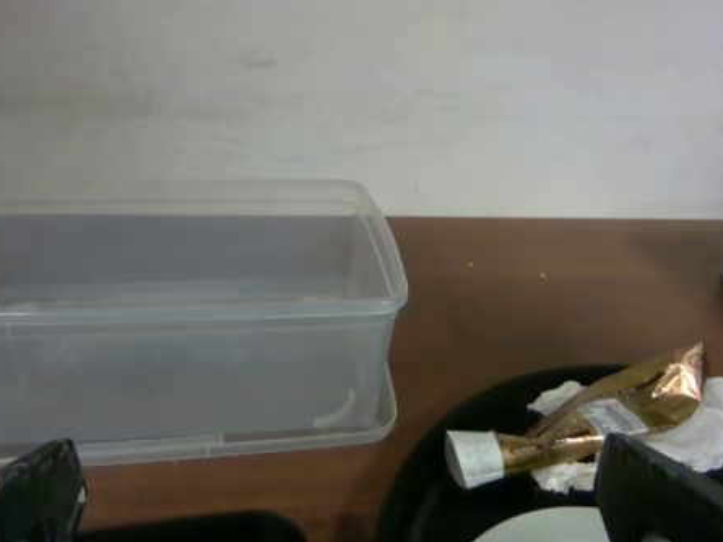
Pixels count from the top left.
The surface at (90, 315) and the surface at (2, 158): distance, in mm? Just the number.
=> 431
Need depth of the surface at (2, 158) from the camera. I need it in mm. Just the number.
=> 561
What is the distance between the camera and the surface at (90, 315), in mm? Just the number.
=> 251
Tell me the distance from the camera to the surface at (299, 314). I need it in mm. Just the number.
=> 265
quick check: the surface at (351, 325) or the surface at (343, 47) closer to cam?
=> surface at (351, 325)
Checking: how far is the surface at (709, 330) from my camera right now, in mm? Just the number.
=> 465
